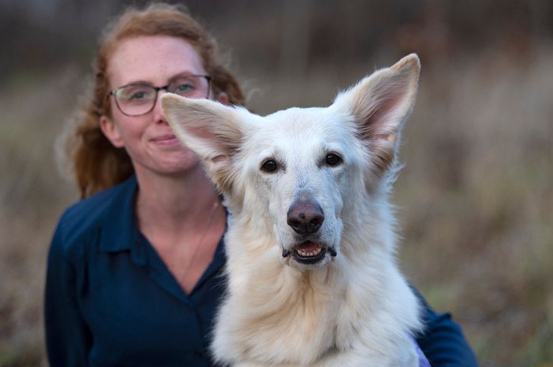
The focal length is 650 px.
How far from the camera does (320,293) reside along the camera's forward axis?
8.12ft

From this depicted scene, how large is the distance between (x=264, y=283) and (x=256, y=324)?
16 cm

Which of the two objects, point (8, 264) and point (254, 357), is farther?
point (8, 264)

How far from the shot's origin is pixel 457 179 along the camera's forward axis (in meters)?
6.92

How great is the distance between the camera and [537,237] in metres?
5.04

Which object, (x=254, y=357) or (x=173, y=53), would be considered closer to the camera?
(x=254, y=357)

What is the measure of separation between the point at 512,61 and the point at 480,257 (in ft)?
14.9

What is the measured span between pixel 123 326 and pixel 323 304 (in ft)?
3.63

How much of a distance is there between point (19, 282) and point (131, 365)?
85.4 inches

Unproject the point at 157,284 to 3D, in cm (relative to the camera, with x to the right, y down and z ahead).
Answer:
(-56, 48, 305)

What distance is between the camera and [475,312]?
4.84m

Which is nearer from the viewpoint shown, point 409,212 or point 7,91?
point 409,212

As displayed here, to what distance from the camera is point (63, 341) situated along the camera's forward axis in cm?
343

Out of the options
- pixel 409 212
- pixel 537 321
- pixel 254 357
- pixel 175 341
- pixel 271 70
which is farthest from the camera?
pixel 271 70

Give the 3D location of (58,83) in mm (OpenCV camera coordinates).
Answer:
(-2814, -1290, 8398)

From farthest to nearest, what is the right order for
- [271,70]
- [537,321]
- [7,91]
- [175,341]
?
[271,70]
[7,91]
[537,321]
[175,341]

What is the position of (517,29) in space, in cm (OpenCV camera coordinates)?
(373, -238, 1002)

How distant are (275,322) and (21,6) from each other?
1269 cm

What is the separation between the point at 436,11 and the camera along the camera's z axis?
11542mm

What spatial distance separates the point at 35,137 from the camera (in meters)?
7.50

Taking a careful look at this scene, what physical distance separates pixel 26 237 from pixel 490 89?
5.72 m

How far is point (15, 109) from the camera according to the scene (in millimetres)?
8493

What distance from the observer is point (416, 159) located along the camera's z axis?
7379 millimetres
